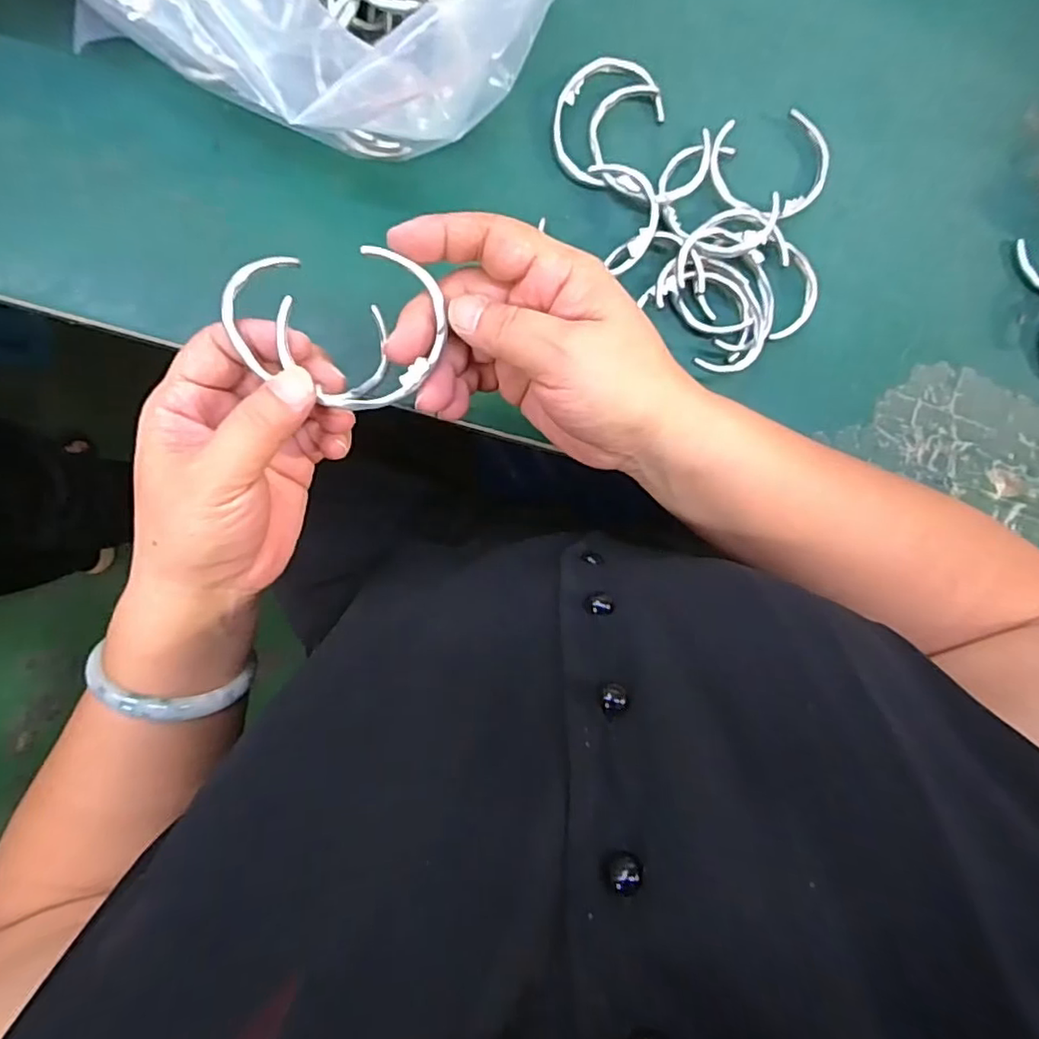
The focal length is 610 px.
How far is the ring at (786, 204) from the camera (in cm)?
33.0
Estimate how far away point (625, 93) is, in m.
0.324
